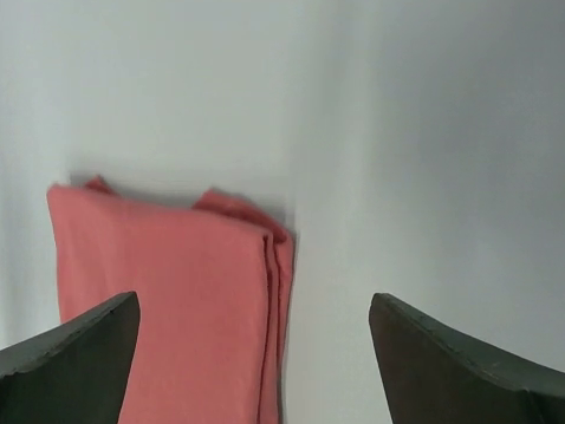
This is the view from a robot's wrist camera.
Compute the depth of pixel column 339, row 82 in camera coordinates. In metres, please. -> Pixel column 339, row 82 sits about 0.248 m away.
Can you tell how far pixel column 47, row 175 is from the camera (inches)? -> I'd estimate 18.3 in.
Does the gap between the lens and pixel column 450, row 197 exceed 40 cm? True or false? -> False.
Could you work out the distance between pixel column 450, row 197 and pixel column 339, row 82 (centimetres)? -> Straight line: 8.4 cm.
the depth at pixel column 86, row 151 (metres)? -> Roughly 0.413 m from the viewpoint.
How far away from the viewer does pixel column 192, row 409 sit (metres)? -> It's roughly 0.336 m from the lens.
